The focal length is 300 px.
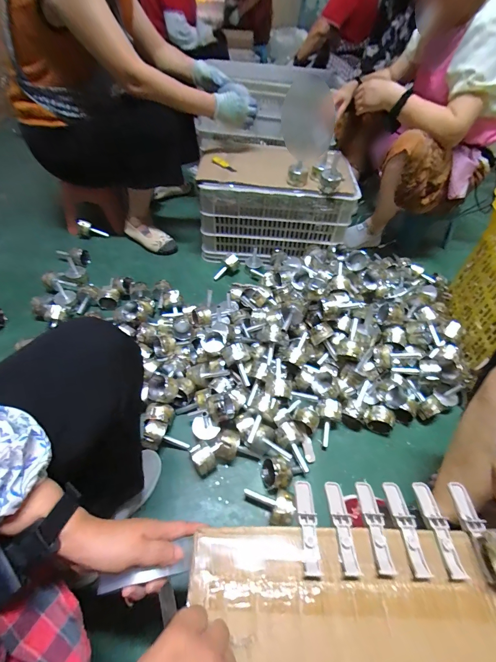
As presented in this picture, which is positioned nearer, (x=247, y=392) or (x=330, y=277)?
(x=247, y=392)

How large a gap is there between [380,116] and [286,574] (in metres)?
1.442

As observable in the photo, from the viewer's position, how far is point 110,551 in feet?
0.993

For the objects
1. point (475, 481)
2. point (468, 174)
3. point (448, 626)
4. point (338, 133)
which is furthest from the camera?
point (338, 133)

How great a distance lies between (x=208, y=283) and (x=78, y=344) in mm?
691

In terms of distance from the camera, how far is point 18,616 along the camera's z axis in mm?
310

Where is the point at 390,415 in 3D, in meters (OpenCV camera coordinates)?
(0.345, 0.203, 0.720)

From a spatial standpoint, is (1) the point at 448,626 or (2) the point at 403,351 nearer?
(1) the point at 448,626

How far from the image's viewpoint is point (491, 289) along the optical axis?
2.563 feet

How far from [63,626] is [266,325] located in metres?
0.618

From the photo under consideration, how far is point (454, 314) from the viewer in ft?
3.096

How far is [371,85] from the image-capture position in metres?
0.861

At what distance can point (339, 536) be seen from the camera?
34.2 cm

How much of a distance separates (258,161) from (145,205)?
518mm

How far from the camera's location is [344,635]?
29.4cm

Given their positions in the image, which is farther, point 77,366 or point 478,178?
point 478,178

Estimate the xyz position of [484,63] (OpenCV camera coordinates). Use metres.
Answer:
(0.594, -0.669, 0.748)

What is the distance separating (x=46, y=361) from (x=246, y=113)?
94.7 cm

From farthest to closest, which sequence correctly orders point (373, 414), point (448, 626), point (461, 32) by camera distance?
point (461, 32), point (373, 414), point (448, 626)

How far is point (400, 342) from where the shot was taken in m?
0.761

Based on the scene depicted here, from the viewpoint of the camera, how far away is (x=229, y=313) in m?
0.934

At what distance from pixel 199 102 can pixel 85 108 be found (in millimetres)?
425

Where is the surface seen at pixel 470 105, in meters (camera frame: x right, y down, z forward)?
(0.604, -0.610, 0.808)
